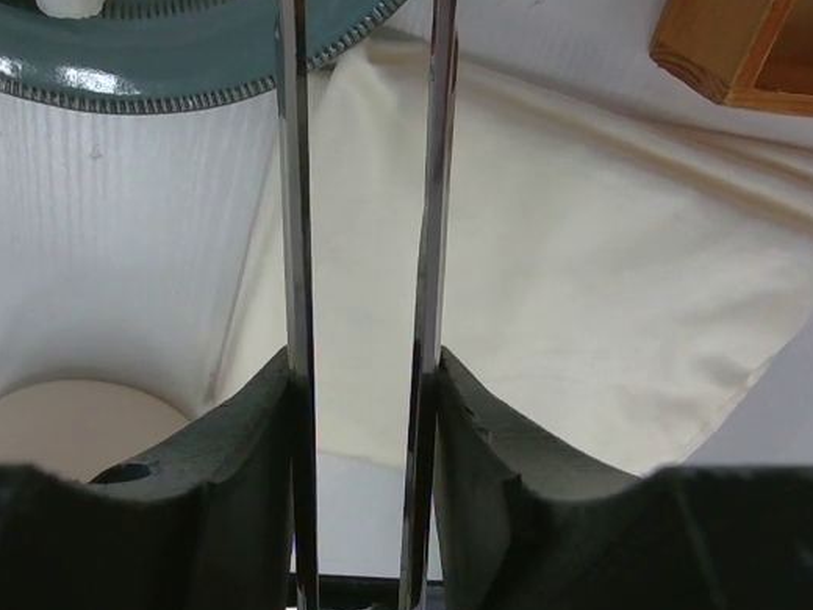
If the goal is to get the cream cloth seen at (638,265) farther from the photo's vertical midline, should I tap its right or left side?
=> left
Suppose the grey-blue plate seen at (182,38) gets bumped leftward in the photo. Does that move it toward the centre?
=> no
